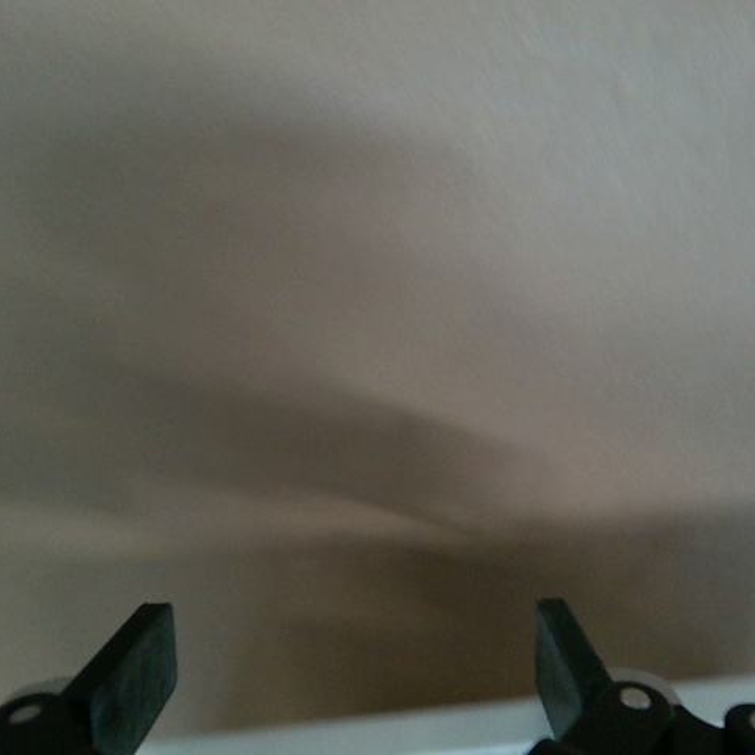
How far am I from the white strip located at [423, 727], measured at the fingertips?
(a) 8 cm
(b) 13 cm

(a)

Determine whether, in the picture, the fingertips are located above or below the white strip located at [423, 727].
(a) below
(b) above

(b)

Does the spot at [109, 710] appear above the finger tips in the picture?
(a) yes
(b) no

(b)

